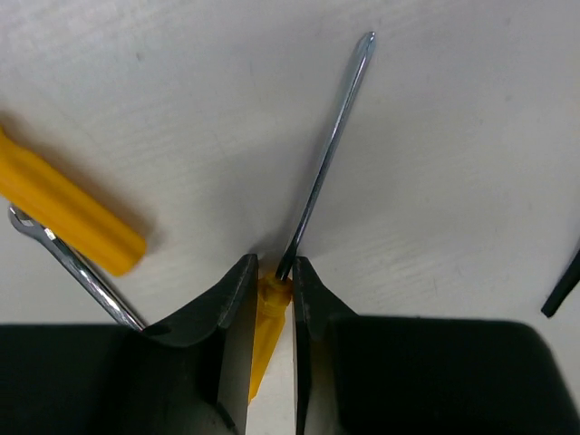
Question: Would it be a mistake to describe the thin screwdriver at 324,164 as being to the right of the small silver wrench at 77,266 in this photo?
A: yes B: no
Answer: B

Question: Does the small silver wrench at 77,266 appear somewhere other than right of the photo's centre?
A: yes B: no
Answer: A

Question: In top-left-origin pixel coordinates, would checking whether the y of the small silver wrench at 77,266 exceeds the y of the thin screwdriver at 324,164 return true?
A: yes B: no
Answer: A

